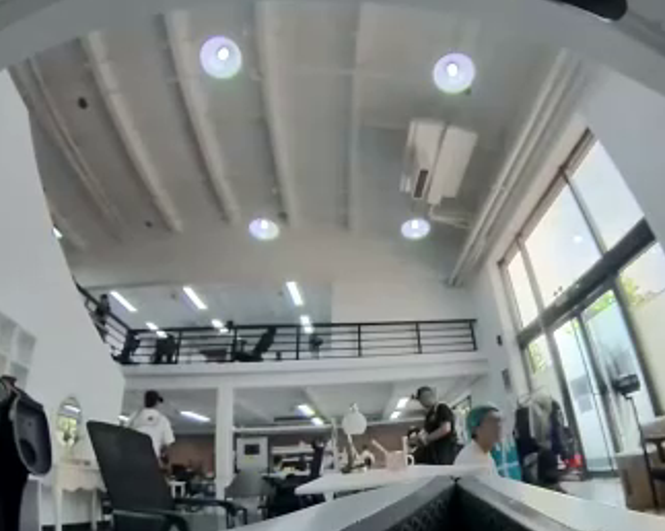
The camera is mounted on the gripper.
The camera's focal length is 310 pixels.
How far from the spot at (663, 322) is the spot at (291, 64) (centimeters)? roughly 570.3 centimeters
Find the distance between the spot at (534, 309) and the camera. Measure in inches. I'd say 168.5 inches.
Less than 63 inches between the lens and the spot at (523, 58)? Nope
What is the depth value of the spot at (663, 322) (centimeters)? The depth is 183.3 centimeters.
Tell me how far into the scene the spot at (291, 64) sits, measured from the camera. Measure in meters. 4.461 meters from the camera.
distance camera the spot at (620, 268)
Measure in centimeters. It's roughly 249.0 centimeters from the lens.
